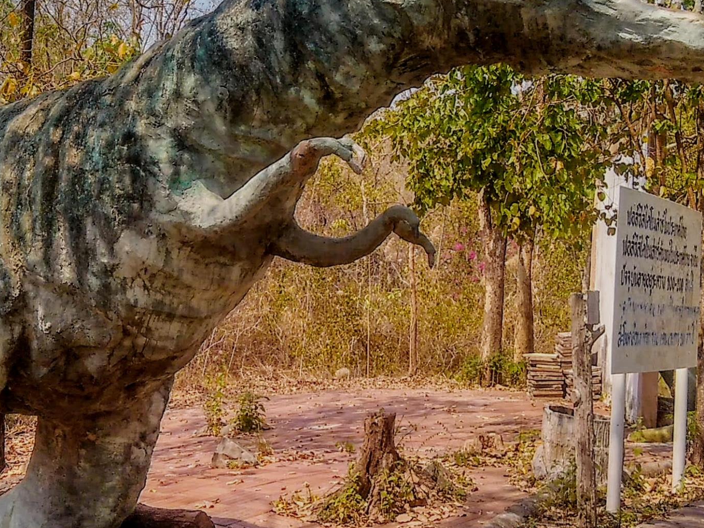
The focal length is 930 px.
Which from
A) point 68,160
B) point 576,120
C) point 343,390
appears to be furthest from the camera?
point 343,390

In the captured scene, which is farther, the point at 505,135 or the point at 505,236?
the point at 505,236

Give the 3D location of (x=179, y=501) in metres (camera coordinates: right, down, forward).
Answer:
(-1.17, 1.60, 6.35)

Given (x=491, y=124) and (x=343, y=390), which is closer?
(x=491, y=124)

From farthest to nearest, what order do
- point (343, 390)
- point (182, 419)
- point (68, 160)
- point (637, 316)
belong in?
1. point (343, 390)
2. point (182, 419)
3. point (637, 316)
4. point (68, 160)

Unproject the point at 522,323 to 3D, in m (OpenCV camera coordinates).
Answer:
(2.59, 0.89, 14.63)

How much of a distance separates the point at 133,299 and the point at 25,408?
2.32 ft

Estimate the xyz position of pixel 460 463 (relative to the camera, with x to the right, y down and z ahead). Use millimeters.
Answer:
(858, 1591, 7733)

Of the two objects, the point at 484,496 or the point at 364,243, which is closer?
the point at 364,243

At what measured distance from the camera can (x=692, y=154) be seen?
8.18 metres

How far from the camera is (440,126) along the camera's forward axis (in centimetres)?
722

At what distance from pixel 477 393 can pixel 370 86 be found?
1065 centimetres

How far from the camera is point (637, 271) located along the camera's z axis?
19.8 feet

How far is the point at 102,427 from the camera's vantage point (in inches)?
138

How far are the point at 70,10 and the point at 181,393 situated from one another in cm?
530

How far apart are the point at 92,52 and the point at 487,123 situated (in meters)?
2.93

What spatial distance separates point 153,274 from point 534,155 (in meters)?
4.60

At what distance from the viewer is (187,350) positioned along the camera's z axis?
2954mm

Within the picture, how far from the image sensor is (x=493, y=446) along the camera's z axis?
28.1 ft

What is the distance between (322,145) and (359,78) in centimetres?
35

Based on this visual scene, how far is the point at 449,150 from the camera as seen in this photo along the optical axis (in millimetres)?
7387

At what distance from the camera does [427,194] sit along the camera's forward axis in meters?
7.34

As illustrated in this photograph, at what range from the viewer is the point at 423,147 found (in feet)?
24.4
